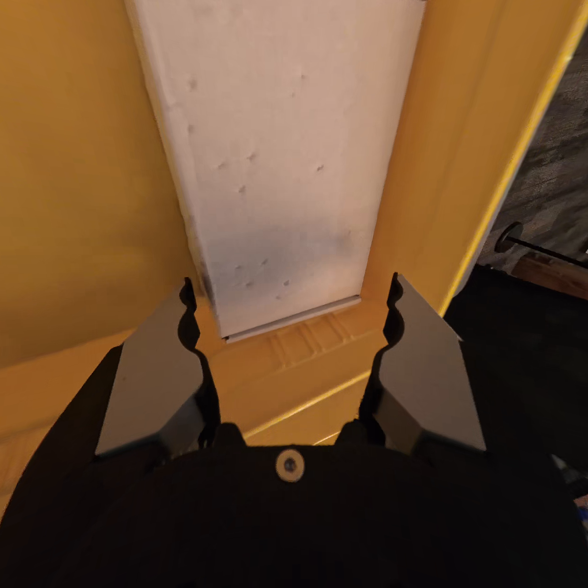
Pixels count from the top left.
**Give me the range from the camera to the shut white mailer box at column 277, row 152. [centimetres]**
10.8 centimetres.

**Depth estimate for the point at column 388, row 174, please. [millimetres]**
146 millimetres.

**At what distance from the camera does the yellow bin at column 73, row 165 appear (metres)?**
0.117 metres.

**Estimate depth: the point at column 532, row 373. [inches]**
20.0 inches.

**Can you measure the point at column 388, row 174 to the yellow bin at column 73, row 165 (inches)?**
6.4 inches.

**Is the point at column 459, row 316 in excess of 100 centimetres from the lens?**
No.

